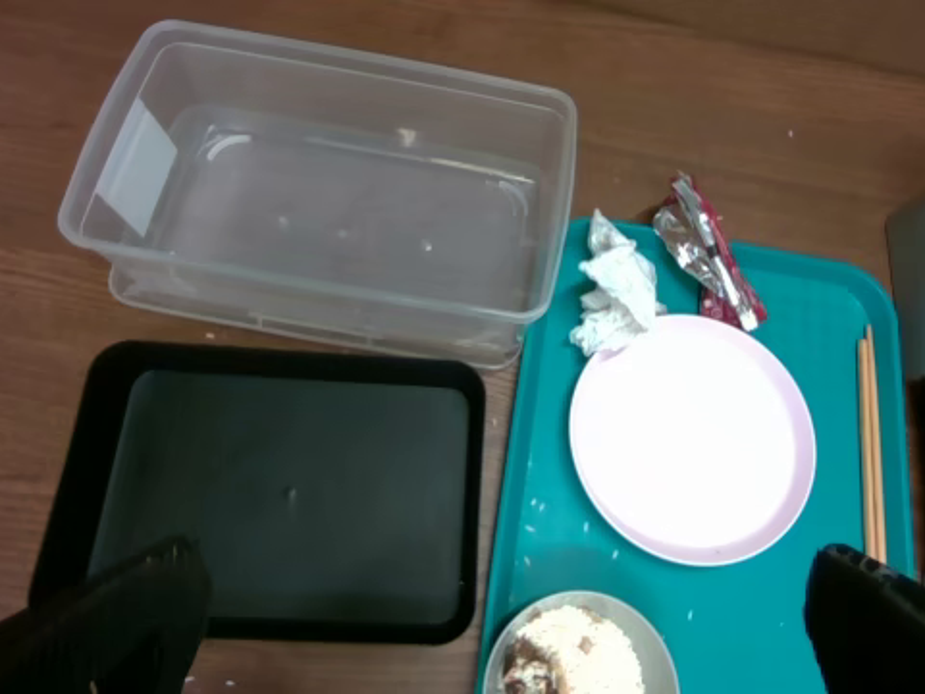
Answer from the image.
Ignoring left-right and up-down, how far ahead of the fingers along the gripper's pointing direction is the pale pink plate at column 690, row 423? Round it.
34 centimeters
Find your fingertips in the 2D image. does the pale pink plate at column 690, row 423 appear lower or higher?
higher
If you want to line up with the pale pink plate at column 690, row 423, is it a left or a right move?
right
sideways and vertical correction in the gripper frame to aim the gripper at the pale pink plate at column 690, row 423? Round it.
right 14 centimeters, down 19 centimeters
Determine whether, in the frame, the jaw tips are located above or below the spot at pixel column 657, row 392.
below
